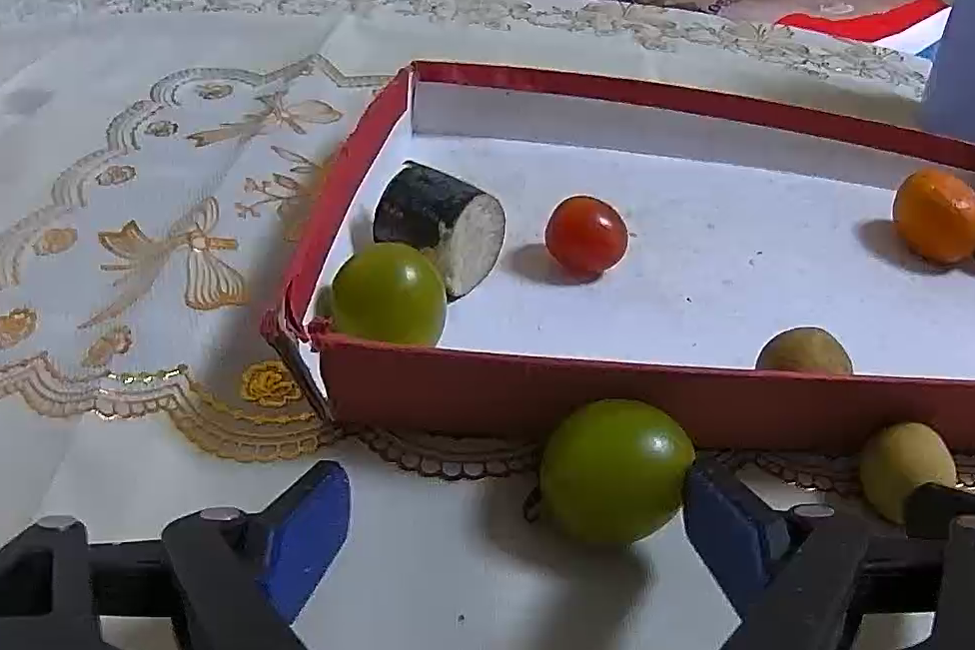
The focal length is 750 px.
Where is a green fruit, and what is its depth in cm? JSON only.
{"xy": [613, 462], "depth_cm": 14.7}
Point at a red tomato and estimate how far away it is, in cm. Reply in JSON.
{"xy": [585, 233], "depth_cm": 24.2}
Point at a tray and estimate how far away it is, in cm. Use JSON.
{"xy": [752, 206], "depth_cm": 30.8}
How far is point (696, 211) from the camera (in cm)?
30.0
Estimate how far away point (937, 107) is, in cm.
43.8
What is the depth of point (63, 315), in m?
0.209
